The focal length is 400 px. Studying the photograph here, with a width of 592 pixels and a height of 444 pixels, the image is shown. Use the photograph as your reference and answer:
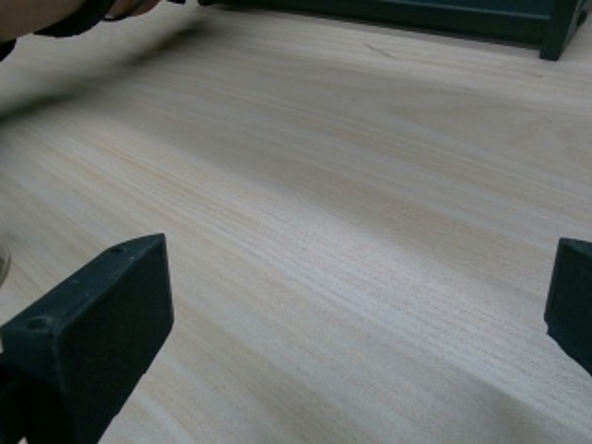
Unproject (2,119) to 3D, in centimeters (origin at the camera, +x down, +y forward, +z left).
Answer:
(-7.0, 28.3, 19.8)

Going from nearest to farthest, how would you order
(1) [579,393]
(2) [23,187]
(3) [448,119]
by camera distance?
(1) [579,393]
(3) [448,119]
(2) [23,187]

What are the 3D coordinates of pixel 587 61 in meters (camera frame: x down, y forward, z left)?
(-0.084, 0.199, -0.152)

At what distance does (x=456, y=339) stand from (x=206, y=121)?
0.175 metres

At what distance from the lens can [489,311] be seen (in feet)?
0.400

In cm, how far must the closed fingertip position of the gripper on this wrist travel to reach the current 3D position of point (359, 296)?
3.1

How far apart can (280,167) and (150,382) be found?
0.104 metres

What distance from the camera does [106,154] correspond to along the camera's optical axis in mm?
226

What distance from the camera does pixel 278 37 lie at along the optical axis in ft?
0.941

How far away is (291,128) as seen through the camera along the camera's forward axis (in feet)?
0.687

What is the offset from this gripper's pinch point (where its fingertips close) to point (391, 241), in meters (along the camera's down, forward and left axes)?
(0.001, 0.036, -0.020)

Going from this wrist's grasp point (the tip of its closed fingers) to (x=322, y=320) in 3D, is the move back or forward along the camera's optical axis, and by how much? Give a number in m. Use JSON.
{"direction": "forward", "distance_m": 0.020}

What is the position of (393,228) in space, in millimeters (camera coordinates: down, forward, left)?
(2, 152, -37)

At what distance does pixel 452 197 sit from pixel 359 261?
0.047 m

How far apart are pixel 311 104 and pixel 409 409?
0.535ft

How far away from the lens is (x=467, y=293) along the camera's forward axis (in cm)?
12.8

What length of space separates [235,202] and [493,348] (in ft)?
0.379

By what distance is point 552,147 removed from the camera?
6.44 inches

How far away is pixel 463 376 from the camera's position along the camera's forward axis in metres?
0.111

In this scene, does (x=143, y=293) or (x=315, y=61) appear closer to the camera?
(x=143, y=293)

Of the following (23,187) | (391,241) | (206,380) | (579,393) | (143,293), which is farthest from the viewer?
(23,187)

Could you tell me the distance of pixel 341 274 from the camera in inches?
5.61

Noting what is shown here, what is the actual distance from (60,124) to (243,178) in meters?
0.150

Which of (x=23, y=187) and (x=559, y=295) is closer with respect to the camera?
(x=559, y=295)

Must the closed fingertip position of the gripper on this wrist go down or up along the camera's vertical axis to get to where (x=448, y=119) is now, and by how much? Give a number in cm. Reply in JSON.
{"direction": "up", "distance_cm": 5.6}

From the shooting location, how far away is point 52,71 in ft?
1.067

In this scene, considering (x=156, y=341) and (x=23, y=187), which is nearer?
(x=156, y=341)
